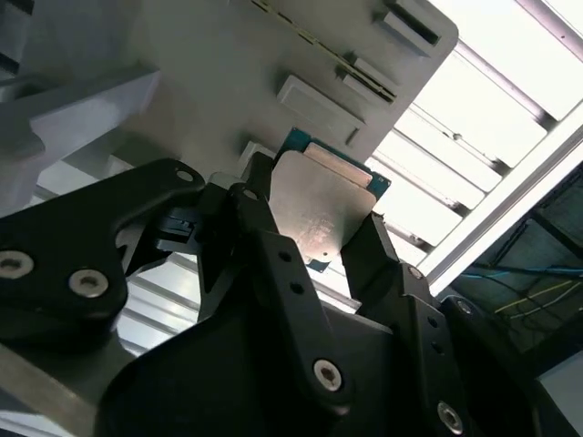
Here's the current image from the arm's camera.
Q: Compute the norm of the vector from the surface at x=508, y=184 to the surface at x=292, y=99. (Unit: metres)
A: Approx. 0.171 metres.
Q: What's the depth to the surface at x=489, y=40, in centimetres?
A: Approx. 21.7 centimetres.
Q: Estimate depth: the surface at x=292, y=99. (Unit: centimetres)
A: Approx. 21.6 centimetres.
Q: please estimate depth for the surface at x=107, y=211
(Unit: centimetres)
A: Approx. 7.9 centimetres.
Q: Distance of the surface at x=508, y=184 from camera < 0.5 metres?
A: Yes.
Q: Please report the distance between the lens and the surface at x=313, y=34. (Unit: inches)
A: Approx. 8.2 inches.
